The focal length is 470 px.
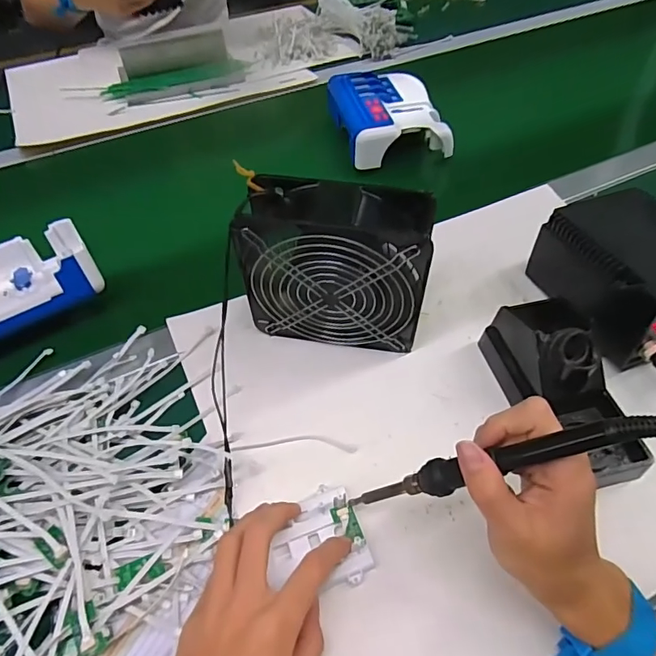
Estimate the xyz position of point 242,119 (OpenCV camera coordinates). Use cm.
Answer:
(-15.6, -38.1, 86.3)

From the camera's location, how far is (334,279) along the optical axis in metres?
0.38

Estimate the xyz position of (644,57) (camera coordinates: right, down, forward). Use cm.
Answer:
(79.6, -68.2, 118.8)

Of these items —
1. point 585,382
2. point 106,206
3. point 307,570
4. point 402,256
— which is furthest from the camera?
point 106,206

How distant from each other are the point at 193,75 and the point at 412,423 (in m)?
0.69

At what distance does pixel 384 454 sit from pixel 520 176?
4.777ft

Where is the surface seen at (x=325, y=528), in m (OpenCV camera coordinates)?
(-0.001, 0.145, 0.341)

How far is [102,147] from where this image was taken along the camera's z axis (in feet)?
2.44

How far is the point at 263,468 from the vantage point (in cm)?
38.5

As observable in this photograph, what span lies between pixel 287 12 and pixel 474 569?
3.310ft

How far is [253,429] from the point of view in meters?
0.40

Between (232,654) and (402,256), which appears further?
(402,256)

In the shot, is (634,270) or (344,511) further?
(634,270)

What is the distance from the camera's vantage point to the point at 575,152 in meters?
1.44

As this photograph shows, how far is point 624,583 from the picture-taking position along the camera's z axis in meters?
0.29

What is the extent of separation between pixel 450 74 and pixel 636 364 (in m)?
1.30

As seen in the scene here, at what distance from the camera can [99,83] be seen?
76.8 centimetres

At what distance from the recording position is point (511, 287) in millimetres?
492

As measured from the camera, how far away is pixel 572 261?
1.413 feet

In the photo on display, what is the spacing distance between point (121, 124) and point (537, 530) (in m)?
0.75

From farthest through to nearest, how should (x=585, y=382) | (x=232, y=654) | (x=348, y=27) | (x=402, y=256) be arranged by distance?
(x=348, y=27) → (x=585, y=382) → (x=402, y=256) → (x=232, y=654)

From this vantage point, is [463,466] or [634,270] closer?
[463,466]
